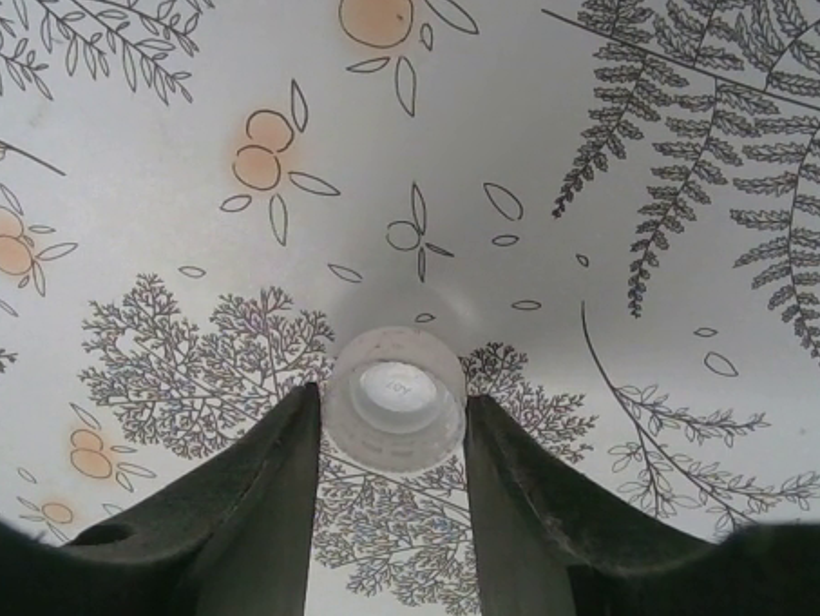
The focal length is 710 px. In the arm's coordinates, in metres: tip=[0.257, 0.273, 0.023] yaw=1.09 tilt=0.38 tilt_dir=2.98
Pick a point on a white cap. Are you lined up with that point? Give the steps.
White cap: pixel (393, 397)
Going straight down, the gripper lands at: (391, 403)
Error right in the image ~ 0.000 m
Error up in the image ~ 0.002 m
Image right, in the arm's axes = (cos(yaw), sin(yaw)) = (cos(1.09), sin(1.09)) = (0.462, 0.887)
Image up, in the arm's axes = (-sin(yaw), cos(yaw)) = (-0.887, 0.462)
Move = error right * image right + error up * image up = 0.000 * (0.462, 0.887) + 0.002 * (-0.887, 0.462) = (-0.002, 0.001) m
Target = tip + move = (0.257, 0.273) + (-0.002, 0.001) = (0.255, 0.274) m
Distance to move = sqrt((-0.002)**2 + 0.001**2) = 0.002 m
Lined up (within 0.02 m)? 0.002 < 0.02, so yes
